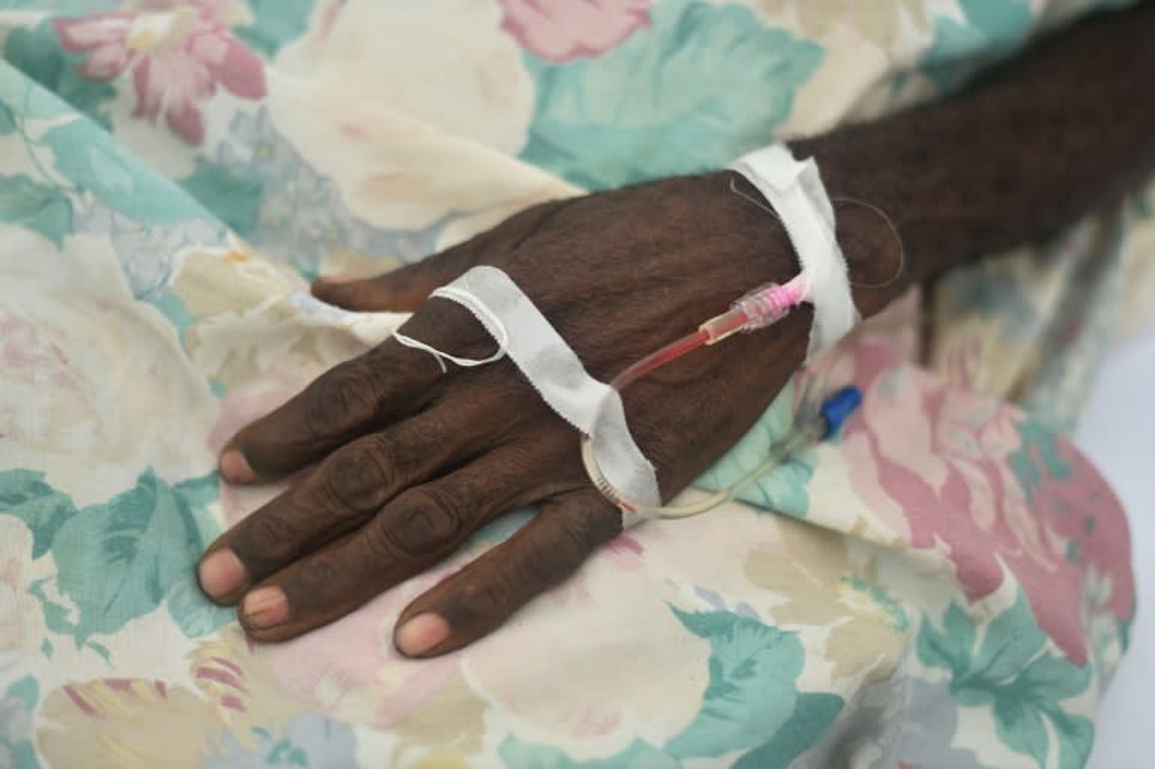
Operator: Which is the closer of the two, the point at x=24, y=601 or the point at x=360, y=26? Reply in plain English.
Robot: Out of the point at x=24, y=601 and the point at x=360, y=26, closest to the camera is the point at x=24, y=601.
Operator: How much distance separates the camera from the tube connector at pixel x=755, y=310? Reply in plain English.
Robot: Along the camera's viewing axis, the tube connector at pixel x=755, y=310 is 0.398m out.
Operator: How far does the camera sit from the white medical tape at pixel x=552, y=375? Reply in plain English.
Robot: The white medical tape at pixel x=552, y=375 is at a depth of 0.382m.
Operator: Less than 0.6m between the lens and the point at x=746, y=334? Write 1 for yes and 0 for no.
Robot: 1
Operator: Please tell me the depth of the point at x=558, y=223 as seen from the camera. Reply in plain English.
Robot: The camera's distance to the point at x=558, y=223 comes out to 0.411m.
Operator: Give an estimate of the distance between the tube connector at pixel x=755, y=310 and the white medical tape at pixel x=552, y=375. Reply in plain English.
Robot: The distance separating the tube connector at pixel x=755, y=310 and the white medical tape at pixel x=552, y=375 is roughly 0.057m.
